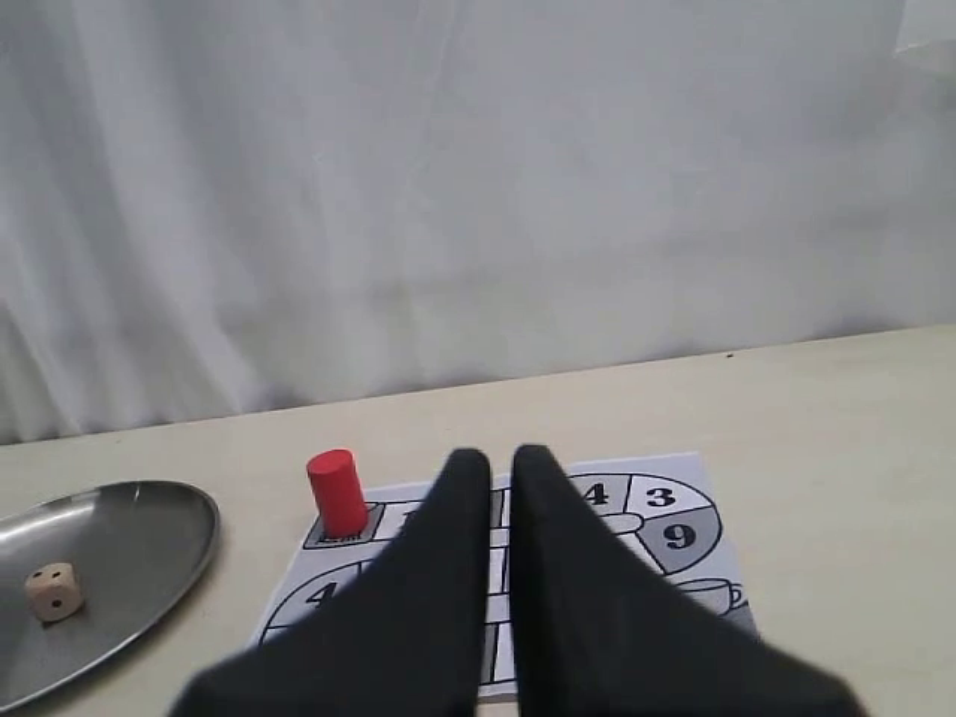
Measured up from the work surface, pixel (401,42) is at 33.0 centimetres.
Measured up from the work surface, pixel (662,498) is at 0.0 centimetres.
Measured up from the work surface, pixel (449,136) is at 24.6 centimetres.
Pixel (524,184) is 19.2 centimetres above the work surface.
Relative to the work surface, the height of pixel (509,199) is 18.0 centimetres.
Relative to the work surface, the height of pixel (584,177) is 19.0 centimetres.
